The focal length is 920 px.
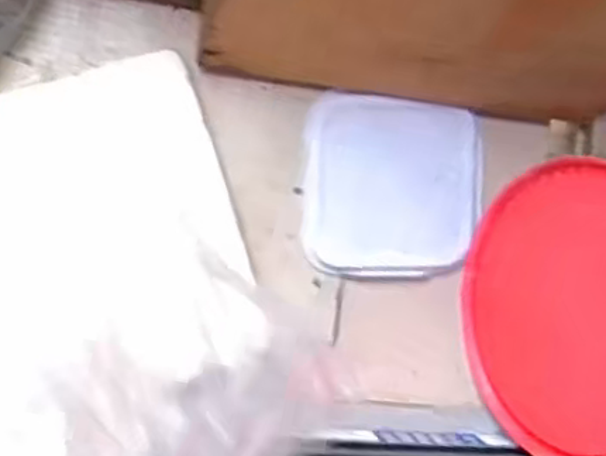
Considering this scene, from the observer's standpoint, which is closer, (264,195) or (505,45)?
(505,45)

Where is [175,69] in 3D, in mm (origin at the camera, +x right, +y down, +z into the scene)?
(-127, -157, 920)

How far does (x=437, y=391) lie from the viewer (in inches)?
38.84

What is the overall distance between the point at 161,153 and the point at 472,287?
1.175 ft

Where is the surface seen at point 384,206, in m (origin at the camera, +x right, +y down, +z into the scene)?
(0.087, -0.023, 0.989)

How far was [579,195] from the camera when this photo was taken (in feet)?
2.862

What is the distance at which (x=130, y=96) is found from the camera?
92.0 centimetres

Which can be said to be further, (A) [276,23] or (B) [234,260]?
(B) [234,260]

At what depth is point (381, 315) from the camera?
0.998 m

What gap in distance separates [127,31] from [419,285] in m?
0.406

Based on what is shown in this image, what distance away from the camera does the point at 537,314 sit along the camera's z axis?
91.6 centimetres

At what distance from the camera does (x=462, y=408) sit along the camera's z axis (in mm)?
981

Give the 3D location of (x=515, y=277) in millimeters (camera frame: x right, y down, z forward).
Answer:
(216, 50, 939)

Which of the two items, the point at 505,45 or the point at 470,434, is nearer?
the point at 505,45

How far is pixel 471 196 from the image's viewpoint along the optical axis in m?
0.992

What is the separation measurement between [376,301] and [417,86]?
0.764 ft

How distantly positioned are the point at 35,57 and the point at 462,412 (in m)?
0.577

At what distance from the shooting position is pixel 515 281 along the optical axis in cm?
93.9

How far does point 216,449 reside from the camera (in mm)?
486

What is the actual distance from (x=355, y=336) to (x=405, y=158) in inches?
7.82

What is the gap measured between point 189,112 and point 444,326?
0.355 meters
